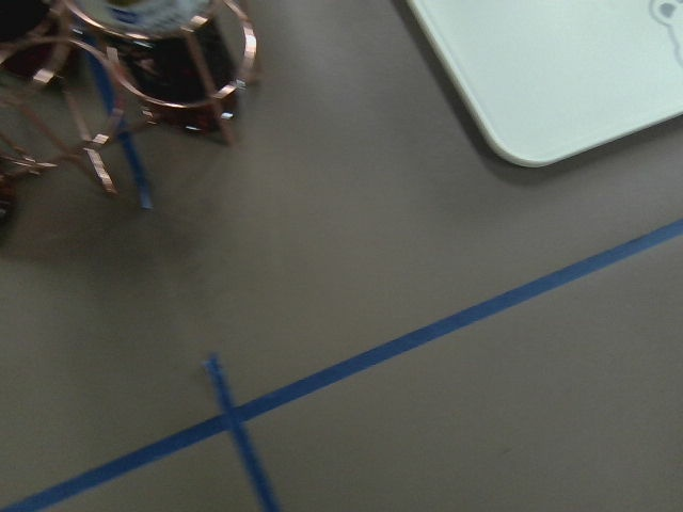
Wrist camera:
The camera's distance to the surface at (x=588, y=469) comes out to 31.1cm.
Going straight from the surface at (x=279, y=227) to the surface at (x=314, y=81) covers 11.5cm.
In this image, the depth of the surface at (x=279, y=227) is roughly 32.9cm.
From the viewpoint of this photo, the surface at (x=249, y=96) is 36.2cm away.
